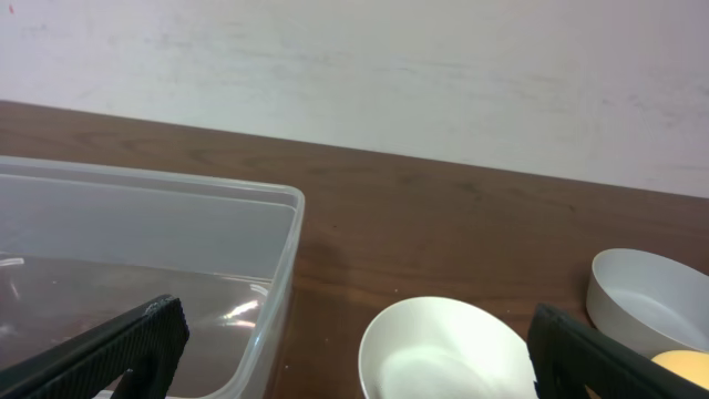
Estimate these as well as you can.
Q: Imagine arms parked at each side of the frame. Which arm, left or right, would need to stretch less to reach the container located at (119,236)?
A: Left.
Q: If each half of the frame held a separate inventory, which half's inventory, right or left, would contain the container located at (119,236)?
A: Left.
